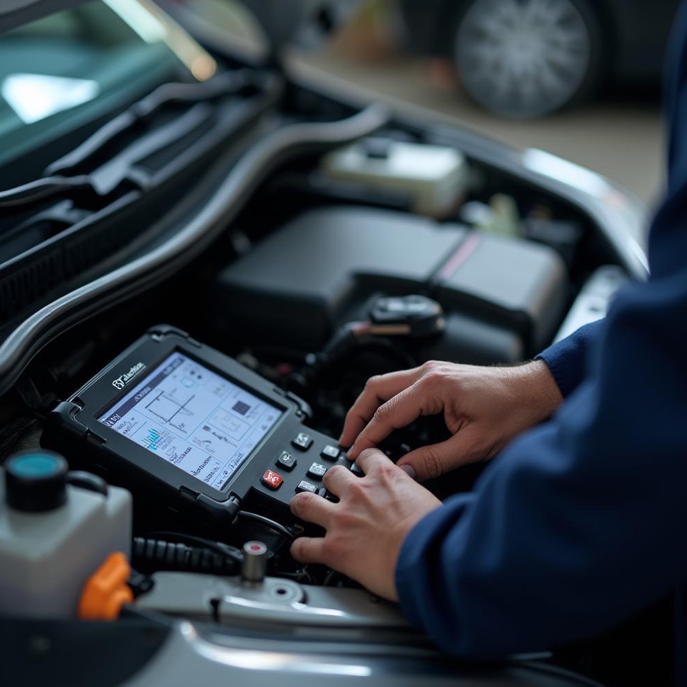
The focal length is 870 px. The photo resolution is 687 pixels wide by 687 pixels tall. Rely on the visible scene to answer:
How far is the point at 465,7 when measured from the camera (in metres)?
3.85

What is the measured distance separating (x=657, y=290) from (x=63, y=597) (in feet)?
1.69

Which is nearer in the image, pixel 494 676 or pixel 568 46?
pixel 494 676

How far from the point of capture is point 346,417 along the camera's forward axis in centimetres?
107

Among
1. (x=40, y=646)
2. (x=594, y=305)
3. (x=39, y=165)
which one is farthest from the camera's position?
(x=594, y=305)

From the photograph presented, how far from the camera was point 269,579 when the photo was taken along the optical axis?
0.81 meters

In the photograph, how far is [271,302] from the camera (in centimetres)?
123

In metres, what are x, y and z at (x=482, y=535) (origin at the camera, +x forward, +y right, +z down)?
(0.68, 0.11, 0.15)

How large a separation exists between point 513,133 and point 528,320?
2.87m

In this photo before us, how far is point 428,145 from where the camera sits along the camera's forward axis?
1863mm

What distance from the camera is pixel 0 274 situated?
93 centimetres

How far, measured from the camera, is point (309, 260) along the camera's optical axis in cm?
131

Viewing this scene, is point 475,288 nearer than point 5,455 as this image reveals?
No

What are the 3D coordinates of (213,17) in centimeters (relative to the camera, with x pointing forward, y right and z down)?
(585, -87, -219)

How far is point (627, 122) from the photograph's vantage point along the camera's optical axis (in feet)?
13.5

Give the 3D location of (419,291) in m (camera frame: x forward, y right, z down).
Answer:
(1.28, 0.11, -0.08)

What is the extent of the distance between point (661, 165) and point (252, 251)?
282 cm

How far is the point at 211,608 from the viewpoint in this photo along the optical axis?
30.1 inches

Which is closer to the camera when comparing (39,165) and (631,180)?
(39,165)

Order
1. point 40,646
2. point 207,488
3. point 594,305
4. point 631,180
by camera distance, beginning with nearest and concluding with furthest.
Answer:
point 40,646 → point 207,488 → point 594,305 → point 631,180

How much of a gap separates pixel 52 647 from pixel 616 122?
3969 millimetres

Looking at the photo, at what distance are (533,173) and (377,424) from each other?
97 centimetres

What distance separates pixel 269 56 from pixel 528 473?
1368 millimetres
